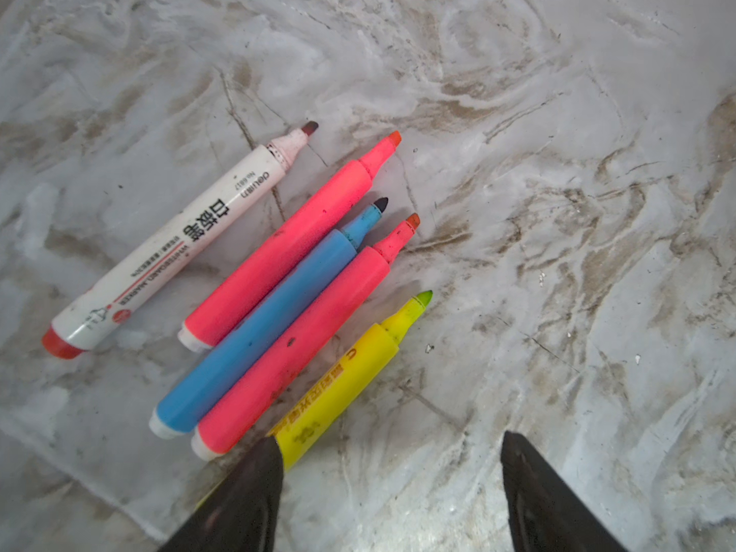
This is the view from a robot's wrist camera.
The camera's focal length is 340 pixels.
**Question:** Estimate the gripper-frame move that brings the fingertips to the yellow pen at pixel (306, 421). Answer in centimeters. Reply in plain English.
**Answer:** The hand-frame displacement from the fingertips to the yellow pen at pixel (306, 421) is 3.2cm left, 2.2cm down and 3.1cm forward.

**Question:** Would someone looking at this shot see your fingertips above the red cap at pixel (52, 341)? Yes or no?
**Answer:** No.

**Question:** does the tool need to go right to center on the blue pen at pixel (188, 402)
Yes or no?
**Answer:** No.

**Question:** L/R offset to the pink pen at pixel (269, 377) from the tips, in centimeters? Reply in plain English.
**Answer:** The side-to-side move that centers the gripper on the pink pen at pixel (269, 377) is 4.7cm left.

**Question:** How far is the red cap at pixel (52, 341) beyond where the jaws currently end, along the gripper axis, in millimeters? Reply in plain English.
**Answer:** Measured along the approach axis, the fingertips are short of the red cap at pixel (52, 341) by 39mm.

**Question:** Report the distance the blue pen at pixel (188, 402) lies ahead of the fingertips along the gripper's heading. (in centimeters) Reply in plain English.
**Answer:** The along-axis distance from the fingertips to the blue pen at pixel (188, 402) works out to 3.2cm.

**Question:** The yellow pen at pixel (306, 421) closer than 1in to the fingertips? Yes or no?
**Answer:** No.

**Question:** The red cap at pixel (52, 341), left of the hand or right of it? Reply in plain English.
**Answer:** For alignment with the red cap at pixel (52, 341), the direction of travel is left.

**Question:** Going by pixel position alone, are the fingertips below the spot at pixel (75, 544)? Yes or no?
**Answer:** No.

